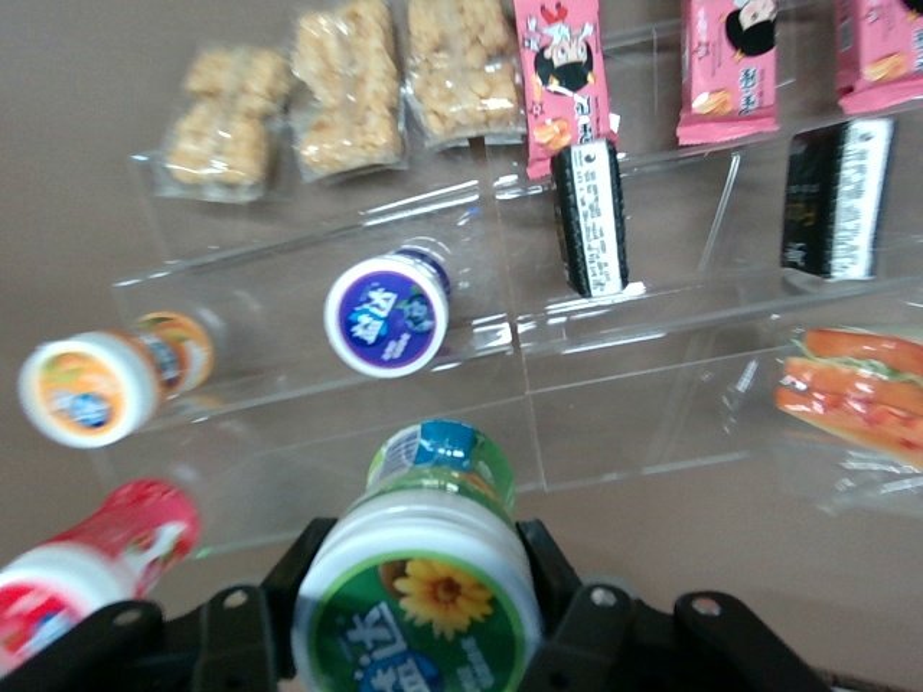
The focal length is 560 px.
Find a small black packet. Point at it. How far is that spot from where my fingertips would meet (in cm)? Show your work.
Where the fingertips would meet: pixel (433, 537), depth ≈ 15.5 cm
Small black packet: pixel (584, 169), depth ≈ 25.9 cm
Ahead = object depth − fingertip depth = 25.9 − 15.5 = 10.4 cm
Right of the fingertips ≈ 6.4 cm
Down from the fingertips ≈ -13.6 cm
Distance = √(ahead² + right² + down²) = √(10.4² + 6.4² + (-13.6)²) = 18.3 cm
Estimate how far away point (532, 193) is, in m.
0.40
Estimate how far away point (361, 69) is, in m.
0.34
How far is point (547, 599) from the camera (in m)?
0.11
